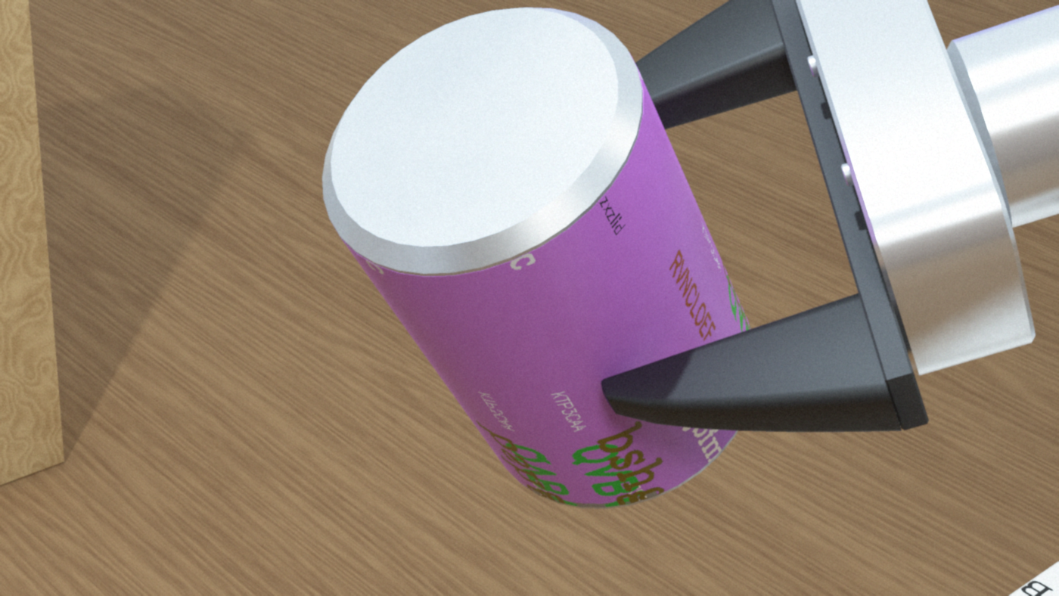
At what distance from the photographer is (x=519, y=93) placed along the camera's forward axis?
0.361m

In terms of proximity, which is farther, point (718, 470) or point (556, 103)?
point (718, 470)

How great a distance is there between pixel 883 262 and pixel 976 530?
186.6 cm

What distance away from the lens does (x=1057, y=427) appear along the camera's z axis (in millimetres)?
2353

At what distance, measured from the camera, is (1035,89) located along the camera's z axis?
358mm

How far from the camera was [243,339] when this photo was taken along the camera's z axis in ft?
7.956

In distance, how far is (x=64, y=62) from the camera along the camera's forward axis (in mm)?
3349

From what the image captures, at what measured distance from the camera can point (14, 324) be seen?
6.520 feet

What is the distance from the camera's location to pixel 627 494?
1.356 ft

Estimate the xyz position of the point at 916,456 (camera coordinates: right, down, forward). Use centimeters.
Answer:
(52.0, 21.3, 226.3)

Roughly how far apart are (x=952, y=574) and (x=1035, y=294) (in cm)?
82.0

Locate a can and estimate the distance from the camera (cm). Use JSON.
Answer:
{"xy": [535, 243], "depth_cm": 33.9}

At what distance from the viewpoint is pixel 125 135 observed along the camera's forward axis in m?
3.049

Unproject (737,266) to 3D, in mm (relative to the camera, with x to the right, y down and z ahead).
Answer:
(339, -51, 2736)

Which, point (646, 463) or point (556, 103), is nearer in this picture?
point (556, 103)

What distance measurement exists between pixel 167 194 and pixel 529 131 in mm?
2565

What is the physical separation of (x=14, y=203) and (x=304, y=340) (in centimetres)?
59.7
